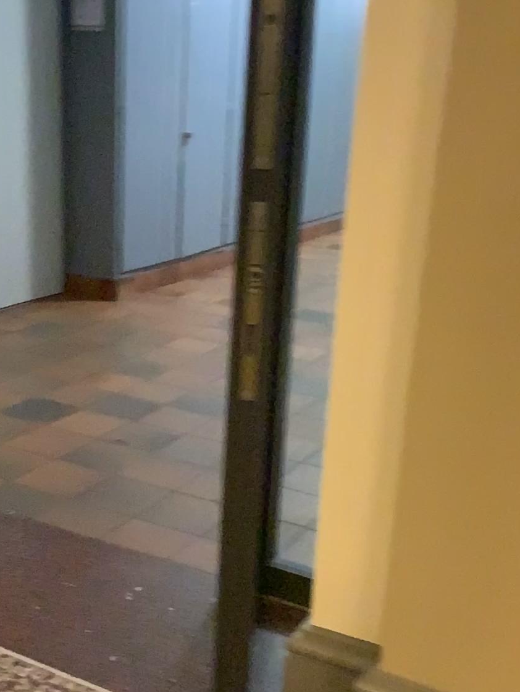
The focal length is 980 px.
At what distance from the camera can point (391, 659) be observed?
6.62 feet

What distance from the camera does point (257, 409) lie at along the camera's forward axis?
2.53 metres

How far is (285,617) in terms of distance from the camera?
2.60 metres

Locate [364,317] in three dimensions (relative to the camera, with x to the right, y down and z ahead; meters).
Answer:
(0.21, -0.06, 1.97)

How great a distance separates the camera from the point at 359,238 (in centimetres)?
194

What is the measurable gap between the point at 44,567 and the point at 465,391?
1.48 meters

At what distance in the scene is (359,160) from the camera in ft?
6.25

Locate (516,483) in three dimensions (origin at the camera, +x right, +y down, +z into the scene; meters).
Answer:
(0.47, 0.25, 1.82)

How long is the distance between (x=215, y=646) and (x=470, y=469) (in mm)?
866

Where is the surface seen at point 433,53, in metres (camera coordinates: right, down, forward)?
(0.31, -0.52, 1.77)

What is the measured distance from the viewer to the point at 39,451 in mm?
3608

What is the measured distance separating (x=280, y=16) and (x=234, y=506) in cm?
140

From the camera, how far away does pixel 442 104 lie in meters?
1.75

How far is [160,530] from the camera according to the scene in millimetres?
3055

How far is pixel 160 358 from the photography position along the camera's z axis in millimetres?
4802
